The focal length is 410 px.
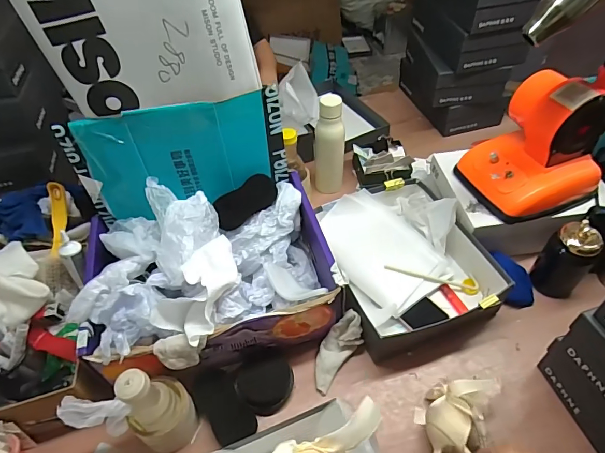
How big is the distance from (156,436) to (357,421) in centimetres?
36.0

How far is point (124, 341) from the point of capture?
583 millimetres

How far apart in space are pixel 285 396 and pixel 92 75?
57.5 centimetres

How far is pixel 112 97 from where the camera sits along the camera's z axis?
24.70 inches

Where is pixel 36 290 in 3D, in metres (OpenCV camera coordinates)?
(-0.453, 0.110, 0.699)

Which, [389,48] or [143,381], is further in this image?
[389,48]

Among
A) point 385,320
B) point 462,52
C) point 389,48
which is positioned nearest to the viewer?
point 385,320

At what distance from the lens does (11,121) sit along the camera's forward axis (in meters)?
0.833

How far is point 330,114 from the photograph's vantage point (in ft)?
2.784

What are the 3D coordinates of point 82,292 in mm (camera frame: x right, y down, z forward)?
(-331, 99, 617)

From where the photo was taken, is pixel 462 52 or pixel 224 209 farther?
pixel 462 52

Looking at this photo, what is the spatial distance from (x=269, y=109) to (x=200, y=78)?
12.5 cm

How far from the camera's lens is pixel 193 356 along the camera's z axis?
60.1 centimetres

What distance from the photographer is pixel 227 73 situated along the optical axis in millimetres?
633

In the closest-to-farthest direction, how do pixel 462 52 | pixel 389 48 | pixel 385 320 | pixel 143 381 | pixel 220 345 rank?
pixel 143 381 < pixel 220 345 < pixel 385 320 < pixel 462 52 < pixel 389 48

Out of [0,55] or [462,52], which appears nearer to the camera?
[0,55]

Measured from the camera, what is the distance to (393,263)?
2.550ft

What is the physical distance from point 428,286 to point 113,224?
0.607m

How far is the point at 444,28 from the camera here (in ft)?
3.177

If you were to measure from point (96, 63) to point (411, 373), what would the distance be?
2.250 ft

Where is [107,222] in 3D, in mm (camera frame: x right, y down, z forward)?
(-371, -7, 781)

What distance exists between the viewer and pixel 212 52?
0.606 metres

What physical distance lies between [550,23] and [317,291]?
1.619 ft
